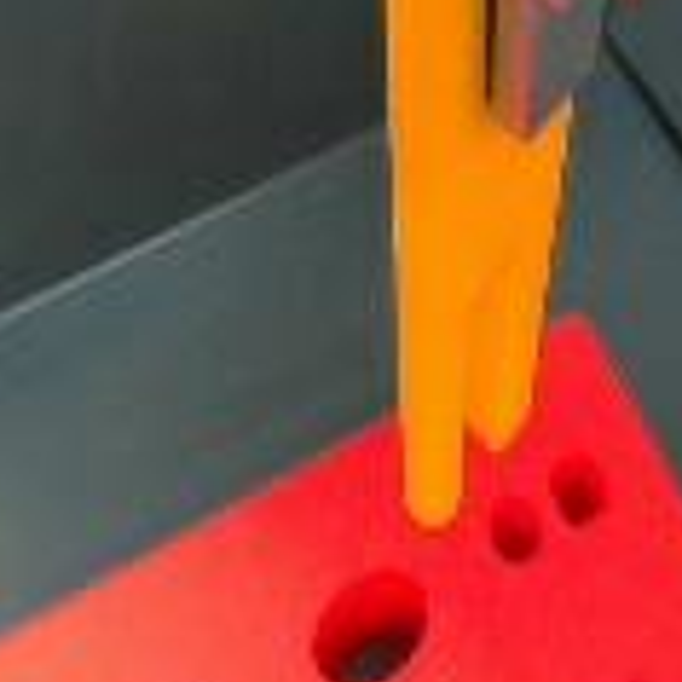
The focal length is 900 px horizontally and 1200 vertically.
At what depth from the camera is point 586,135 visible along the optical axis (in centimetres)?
43.8

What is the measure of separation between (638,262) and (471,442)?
137mm

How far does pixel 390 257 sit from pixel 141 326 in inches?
4.38

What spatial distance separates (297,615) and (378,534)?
3.2 cm

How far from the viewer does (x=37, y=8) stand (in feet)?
1.168

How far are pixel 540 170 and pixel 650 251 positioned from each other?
0.820 ft

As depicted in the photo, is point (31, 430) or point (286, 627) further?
point (31, 430)

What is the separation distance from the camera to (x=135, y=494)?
37.1cm

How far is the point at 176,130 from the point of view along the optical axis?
0.404m

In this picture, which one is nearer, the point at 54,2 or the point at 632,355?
the point at 54,2

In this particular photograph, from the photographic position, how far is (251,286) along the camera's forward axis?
410 millimetres

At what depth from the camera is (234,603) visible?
0.978 ft

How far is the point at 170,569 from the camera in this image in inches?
11.97

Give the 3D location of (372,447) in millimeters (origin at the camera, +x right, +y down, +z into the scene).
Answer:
(12, 27, 318)

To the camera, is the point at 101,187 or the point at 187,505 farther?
the point at 101,187

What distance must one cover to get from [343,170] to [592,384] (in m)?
0.162

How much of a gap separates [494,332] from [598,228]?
218 mm

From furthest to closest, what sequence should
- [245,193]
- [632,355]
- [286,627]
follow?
[245,193] → [632,355] → [286,627]

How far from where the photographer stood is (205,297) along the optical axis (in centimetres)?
40.9

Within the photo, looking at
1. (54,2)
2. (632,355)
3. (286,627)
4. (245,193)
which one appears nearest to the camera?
(286,627)

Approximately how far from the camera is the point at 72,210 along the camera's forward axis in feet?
1.319

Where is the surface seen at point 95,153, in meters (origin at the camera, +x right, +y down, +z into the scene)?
(-0.104, -0.061, 0.394)

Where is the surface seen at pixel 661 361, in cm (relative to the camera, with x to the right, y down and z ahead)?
(13.9, 0.7, 38.1)
